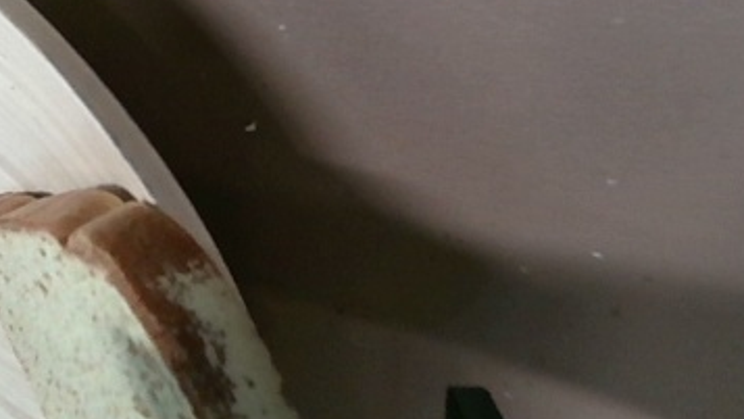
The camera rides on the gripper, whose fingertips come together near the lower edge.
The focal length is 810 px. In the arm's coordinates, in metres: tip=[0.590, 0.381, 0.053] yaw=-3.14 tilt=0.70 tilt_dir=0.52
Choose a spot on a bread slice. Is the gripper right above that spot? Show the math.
Bread slice: at (144, 357)
Spot straight below the gripper: (215, 403)
Offset right in the image ≈ -0.010 m
Offset up in the image ≈ 0.014 m
Image right, in the arm's axes = (cos(yaw), sin(yaw)) = (cos(-3.14), sin(-3.14)) = (-1.000, -0.002)
Image up, in the arm's axes = (-sin(yaw), cos(yaw)) = (0.002, -1.000)
Move = offset right × image right + offset up × image up = -0.010 × (-1.000, -0.002) + 0.014 × (0.002, -1.000) = (0.010, -0.014) m
New position = tip + move = (0.590, 0.381) + (0.010, -0.014) = (0.600, 0.367) m
Length of the move = √(0.010² + (-0.014)²) = 0.017 m
Lined up (within 0.02 m)? 0.017 < 0.02, so yes
